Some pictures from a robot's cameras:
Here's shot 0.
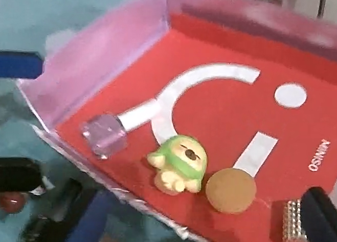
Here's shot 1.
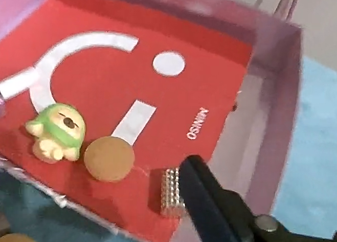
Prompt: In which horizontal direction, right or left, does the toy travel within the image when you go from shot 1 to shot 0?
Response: Right

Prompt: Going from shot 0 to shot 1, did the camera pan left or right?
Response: Right

